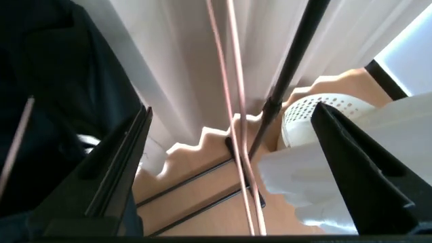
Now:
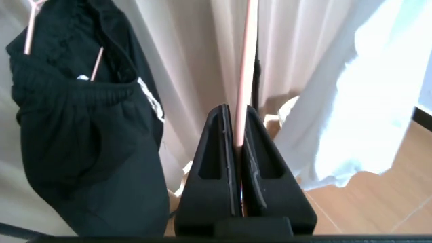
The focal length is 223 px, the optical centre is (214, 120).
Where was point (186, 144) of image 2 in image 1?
[172, 131]
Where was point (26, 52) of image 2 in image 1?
out of view
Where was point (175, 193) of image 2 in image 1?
[157, 176]
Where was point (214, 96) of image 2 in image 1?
[211, 89]
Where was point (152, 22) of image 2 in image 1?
[132, 10]
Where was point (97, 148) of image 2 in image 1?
out of view
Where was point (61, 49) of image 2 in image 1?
out of view
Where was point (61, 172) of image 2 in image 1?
out of view
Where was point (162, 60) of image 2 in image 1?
[146, 58]
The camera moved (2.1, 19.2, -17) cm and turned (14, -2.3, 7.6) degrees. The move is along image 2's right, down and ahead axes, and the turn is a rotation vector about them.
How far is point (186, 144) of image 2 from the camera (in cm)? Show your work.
Match in image 1: (172, 131)
Lens distortion: small
Corrected for the turn = (172, 131) rotated by (-14, 2.3, -7.6) degrees = (185, 192)
Shift in y = 192 − 144 = 48 px
Pixels from centre = 192 − 120 = 72 px
Depth = (focal length × move down − pixels from centre × move ahead) ÷ shift = (223 × 19.2 − 72 × (-17)) ÷ 48 = (4281.6 − (-1224)) ÷ 48 = 5505.6 ÷ 48 = 114.7 cm
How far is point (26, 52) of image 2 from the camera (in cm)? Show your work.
Match in image 1: out of view, so can't triangulate
Depth ≈ 27.0 cm
